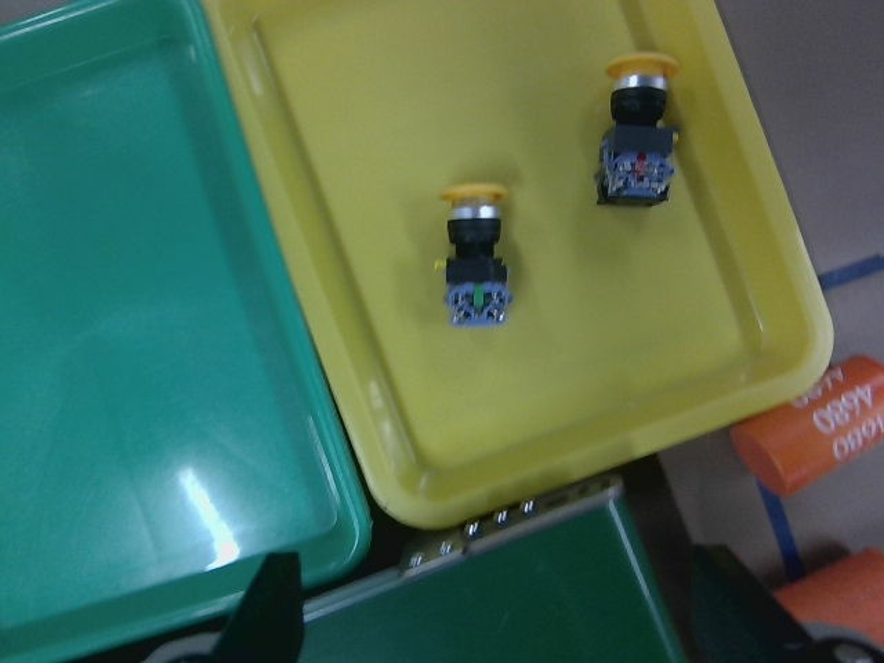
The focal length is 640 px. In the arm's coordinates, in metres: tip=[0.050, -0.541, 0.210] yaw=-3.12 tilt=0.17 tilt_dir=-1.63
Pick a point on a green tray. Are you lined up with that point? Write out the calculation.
Green tray: pixel (173, 448)
Spot straight below the gripper: (463, 455)
Offset right in the image: about -0.164 m
Offset up in the image: about 0.008 m
Image right, in the arm's axes = (cos(yaw), sin(yaw)) = (cos(-3.12), sin(-3.12)) = (-1.000, -0.022)
Image up, in the arm's axes = (-sin(yaw), cos(yaw)) = (0.022, -1.000)
Move = offset right * image right + offset up * image up = -0.164 * (-1.000, -0.022) + 0.008 * (0.022, -1.000) = (0.164, -0.004) m
Target = tip + move = (0.050, -0.541) + (0.164, -0.004) = (0.214, -0.545) m
Distance to move = sqrt(0.164^2 + (-0.004)^2) = 0.164 m
Lined up (within 0.02 m)? 0.164 >= 0.02, so no
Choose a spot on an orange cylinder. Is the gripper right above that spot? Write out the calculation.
Orange cylinder: pixel (790, 445)
Spot straight below the gripper: (463, 455)
Offset right in the image: about 0.170 m
Offset up in the image: about 0.006 m
Image right, in the arm's axes = (cos(yaw), sin(yaw)) = (cos(-3.12), sin(-3.12)) = (-1.000, -0.022)
Image up, in the arm's axes = (-sin(yaw), cos(yaw)) = (0.022, -1.000)
Move = offset right * image right + offset up * image up = 0.170 * (-1.000, -0.022) + 0.006 * (0.022, -1.000) = (-0.170, -0.010) m
Target = tip + move = (0.050, -0.541) + (-0.170, -0.010) = (-0.120, -0.551) m
Distance to move = sqrt((-0.170)^2 + (-0.010)^2) = 0.170 m
Lined up (within 0.02 m)? 0.170 >= 0.02, so no
